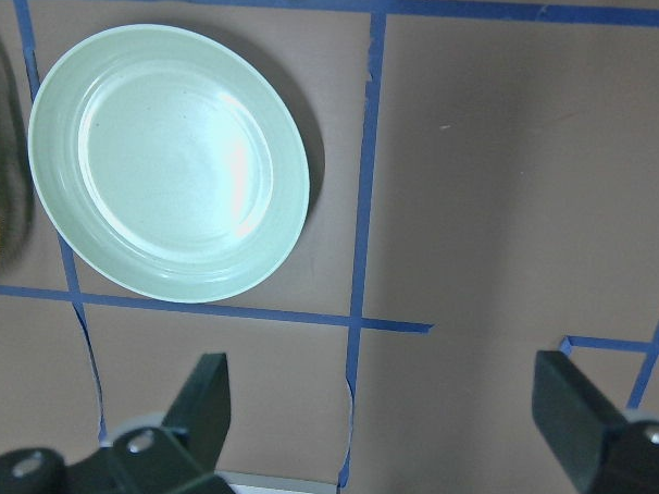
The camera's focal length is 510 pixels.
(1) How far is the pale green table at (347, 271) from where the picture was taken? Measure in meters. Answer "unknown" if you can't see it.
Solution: unknown
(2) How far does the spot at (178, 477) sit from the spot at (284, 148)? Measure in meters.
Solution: Around 0.281 m
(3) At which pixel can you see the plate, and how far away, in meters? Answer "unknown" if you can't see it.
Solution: (170, 162), 0.371 m
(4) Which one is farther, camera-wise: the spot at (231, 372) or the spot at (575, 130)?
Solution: The spot at (231, 372)
